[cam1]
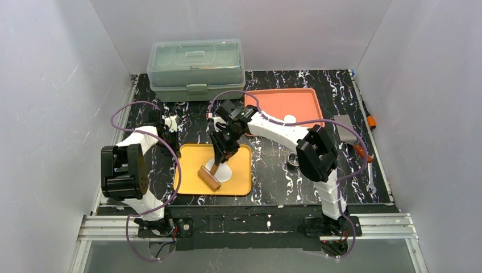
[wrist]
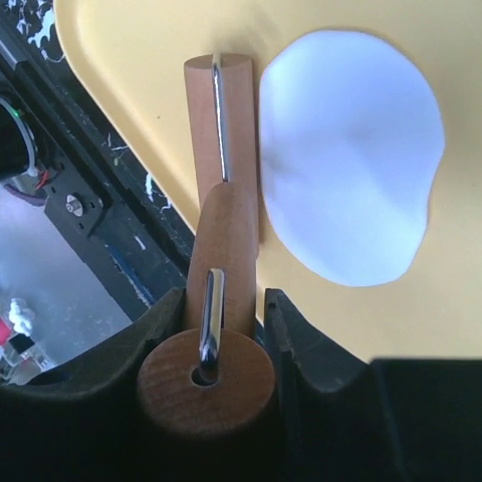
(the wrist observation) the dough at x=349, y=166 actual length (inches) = 4.6
